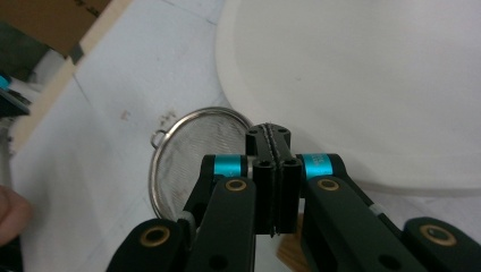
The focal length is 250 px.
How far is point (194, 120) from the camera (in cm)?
14.1
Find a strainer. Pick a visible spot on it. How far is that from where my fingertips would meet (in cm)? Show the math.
Where the fingertips would meet: pixel (259, 150), depth ~ 11.2 cm
Strainer: pixel (208, 133), depth ~ 13.5 cm
Ahead = object depth - fingertip depth = 13.5 - 11.2 = 2.3 cm
Right of the fingertips ~ -2.6 cm
Down from the fingertips ~ -0.8 cm
Straight-line distance = sqrt(ahead**2 + right**2 + down**2) = sqrt(2.3**2 + (-2.6)**2 + (-0.8)**2) = 3.6 cm
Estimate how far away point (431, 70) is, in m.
0.097
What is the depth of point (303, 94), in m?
0.120
